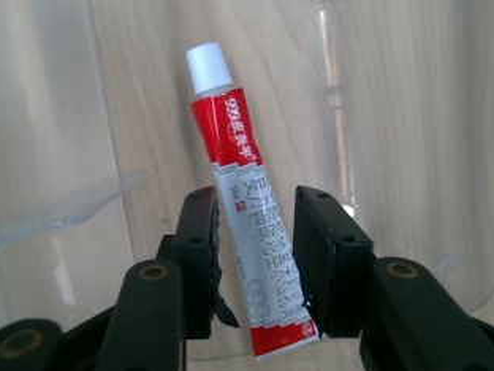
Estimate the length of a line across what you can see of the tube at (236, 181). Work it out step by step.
Actual size ~ 13.2 cm
Opposite edges: (195, 48), (288, 350)
Size in the image = sqrt((288 - 195)**2 + (350 - 48)**2) = 316 px
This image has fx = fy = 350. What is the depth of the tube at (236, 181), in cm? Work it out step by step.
Depth = focal length * actual size / size in the image = 350 * 13.2 / 316 = 14.6 cm
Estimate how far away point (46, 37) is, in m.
0.138
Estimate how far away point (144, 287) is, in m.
0.065
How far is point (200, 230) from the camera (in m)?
0.079
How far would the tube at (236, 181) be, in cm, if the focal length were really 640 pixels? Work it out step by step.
Depth = focal length * actual size / size in the image = 640 * 13.2 / 316 = 26.7 cm
